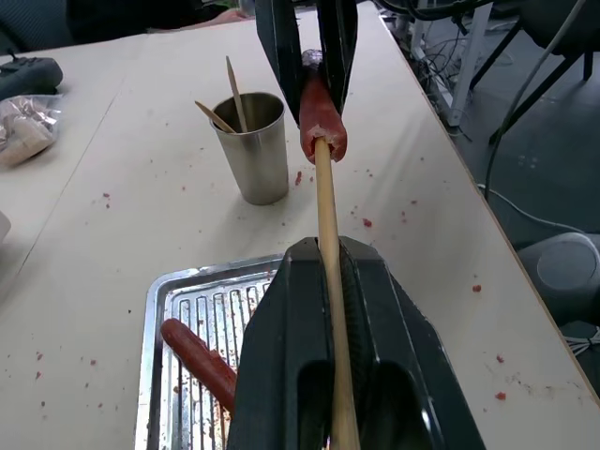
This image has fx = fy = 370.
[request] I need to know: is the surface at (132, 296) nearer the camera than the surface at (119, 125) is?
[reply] yes
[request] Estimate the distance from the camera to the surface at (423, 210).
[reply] Roughly 30.0 cm from the viewpoint.
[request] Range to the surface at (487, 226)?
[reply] Around 28.2 cm.
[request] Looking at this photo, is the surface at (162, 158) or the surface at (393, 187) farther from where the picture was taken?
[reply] Farther: the surface at (162, 158)
